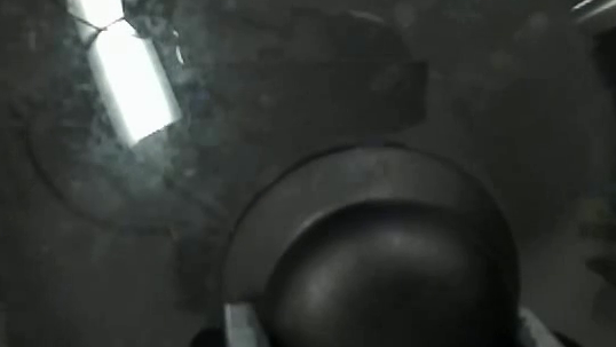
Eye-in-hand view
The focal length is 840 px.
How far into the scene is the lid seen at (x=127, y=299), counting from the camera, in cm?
20.2 centimeters
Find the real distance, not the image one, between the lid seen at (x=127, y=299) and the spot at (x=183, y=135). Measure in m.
0.043 meters
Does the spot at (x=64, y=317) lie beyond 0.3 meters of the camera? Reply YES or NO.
NO
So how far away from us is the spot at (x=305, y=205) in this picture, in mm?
154 millimeters
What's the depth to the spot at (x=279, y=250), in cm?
15.2 centimeters
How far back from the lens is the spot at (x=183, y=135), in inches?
7.7 inches
